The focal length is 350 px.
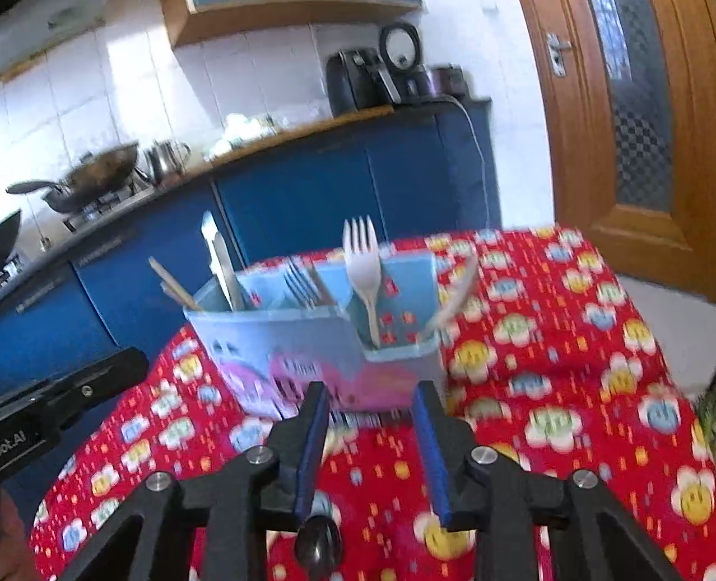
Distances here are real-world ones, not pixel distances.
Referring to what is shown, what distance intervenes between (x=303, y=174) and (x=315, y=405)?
0.850 m

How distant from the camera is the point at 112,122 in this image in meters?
0.865

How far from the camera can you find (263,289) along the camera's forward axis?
28.5 cm

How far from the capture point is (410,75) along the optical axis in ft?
4.126

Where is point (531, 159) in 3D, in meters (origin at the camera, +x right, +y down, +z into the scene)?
(0.763, -0.589, 1.310)

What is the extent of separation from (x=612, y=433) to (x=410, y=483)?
5.53 inches

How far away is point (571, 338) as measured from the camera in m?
0.254

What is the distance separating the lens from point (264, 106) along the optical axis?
1216 millimetres

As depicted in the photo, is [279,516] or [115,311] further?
[115,311]

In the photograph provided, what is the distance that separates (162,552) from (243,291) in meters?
0.258

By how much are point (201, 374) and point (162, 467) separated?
14.0 cm

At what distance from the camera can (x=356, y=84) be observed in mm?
1113

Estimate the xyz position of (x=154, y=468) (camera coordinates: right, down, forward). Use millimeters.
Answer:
(-187, 159, 241)

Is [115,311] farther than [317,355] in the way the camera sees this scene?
Yes

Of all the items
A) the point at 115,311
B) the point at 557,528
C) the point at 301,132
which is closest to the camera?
the point at 557,528

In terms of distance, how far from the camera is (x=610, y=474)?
0.144 metres

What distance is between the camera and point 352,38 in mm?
1350
